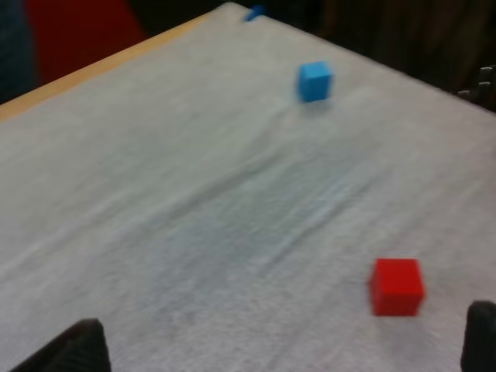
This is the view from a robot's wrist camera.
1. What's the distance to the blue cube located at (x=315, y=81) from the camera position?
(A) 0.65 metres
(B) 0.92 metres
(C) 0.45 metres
(A) 0.65 metres
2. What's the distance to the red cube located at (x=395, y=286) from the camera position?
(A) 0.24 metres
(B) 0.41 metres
(B) 0.41 metres
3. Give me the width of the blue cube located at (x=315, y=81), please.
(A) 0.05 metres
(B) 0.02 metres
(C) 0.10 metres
(A) 0.05 metres
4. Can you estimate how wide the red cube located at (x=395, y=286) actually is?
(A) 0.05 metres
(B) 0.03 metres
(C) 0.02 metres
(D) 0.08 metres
(A) 0.05 metres
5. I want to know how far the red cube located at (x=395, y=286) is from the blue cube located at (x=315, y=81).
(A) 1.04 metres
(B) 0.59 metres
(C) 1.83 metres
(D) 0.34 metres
(D) 0.34 metres
